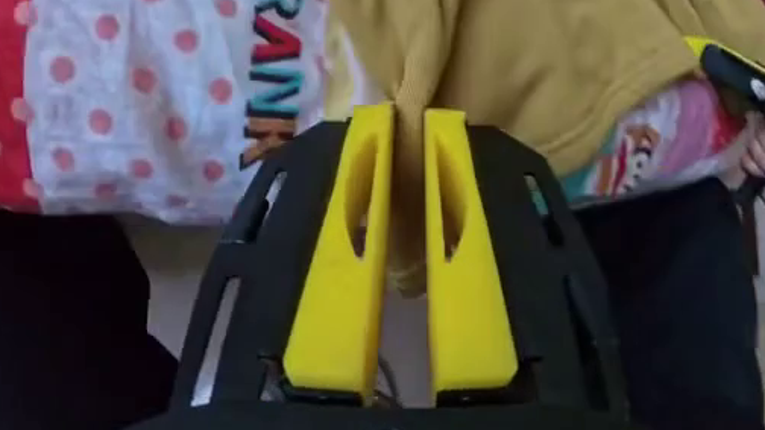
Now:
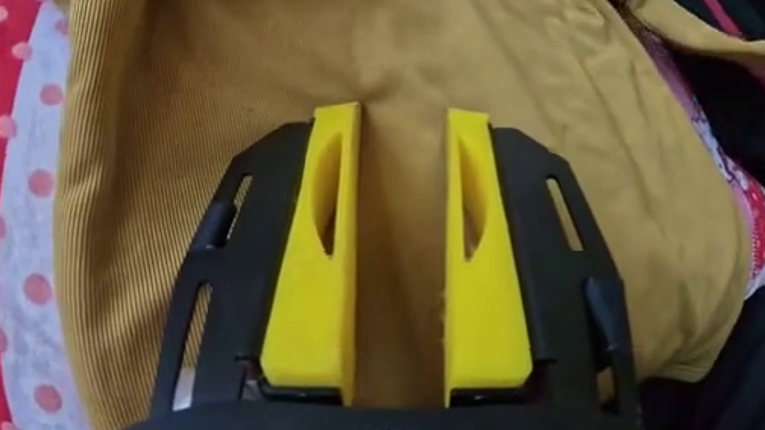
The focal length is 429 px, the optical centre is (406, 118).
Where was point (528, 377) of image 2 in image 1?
on the gripper
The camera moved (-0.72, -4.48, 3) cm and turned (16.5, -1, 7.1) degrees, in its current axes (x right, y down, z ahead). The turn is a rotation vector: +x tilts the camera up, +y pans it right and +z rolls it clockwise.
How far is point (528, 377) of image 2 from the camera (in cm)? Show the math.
Match in image 1: it moves with the camera, so can't triangulate
Estimated depth ≈ 6.2 cm
